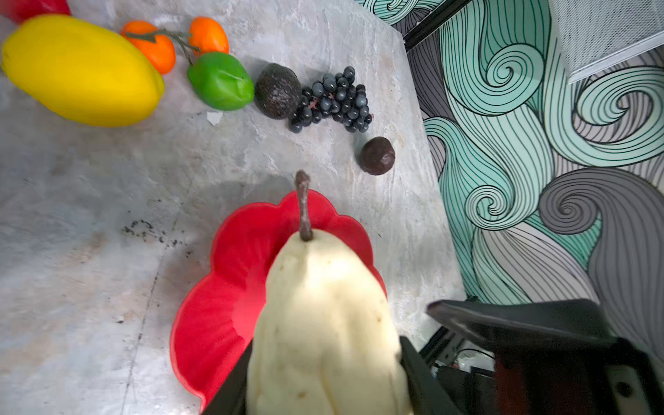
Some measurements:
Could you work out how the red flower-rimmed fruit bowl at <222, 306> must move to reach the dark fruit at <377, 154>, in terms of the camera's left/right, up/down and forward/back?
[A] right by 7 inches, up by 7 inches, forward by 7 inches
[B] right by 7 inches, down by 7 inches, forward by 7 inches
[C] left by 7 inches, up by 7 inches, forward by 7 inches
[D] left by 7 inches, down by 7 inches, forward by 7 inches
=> A
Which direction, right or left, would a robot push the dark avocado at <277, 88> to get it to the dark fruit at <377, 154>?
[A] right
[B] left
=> A
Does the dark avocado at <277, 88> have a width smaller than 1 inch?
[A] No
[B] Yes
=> A
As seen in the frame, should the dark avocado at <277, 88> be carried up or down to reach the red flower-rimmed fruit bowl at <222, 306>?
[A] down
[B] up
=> A
